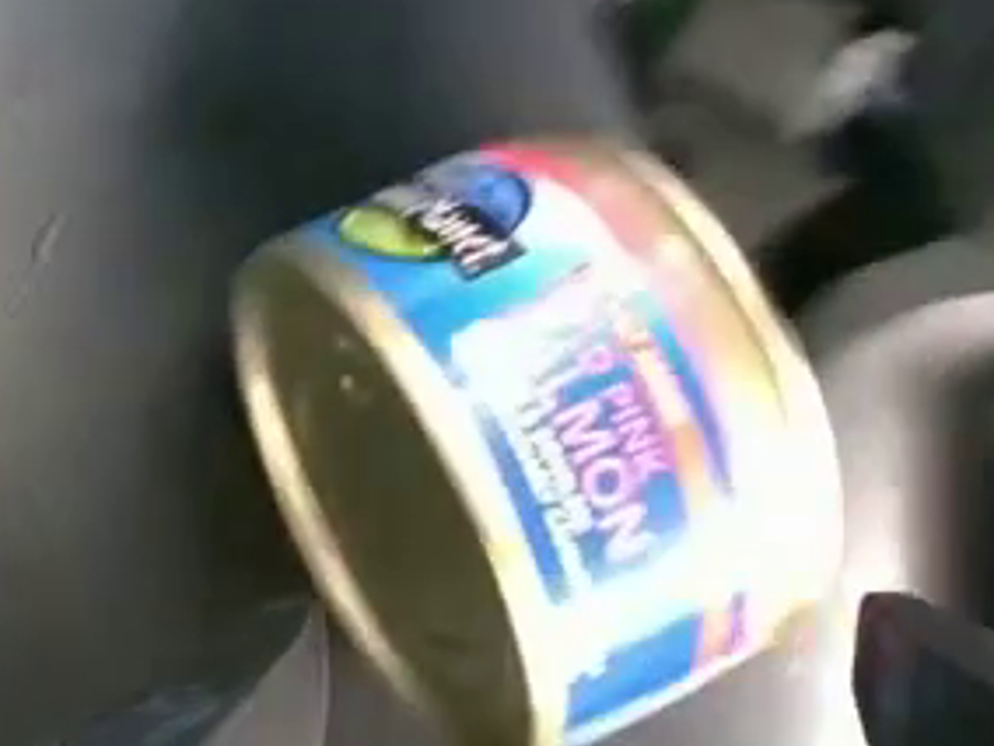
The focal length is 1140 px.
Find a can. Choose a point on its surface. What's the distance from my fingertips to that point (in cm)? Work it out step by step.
Where the fingertips would meet: pixel (612, 647), depth ≈ 10.9 cm
Can: pixel (533, 446), depth ≈ 12.0 cm
Forward = object depth − fingertip depth = 12.0 − 10.9 = 1.1 cm
Right of the fingertips ≈ -0.7 cm
Down from the fingertips ≈ -1.9 cm
Straight-line distance = √(forward² + right² + down²) = √(1.1² + (-0.7)² + (-1.9)²) = 2.3 cm
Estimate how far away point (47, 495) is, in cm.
17.2
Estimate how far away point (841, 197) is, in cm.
17.1
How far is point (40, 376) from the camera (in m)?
0.173
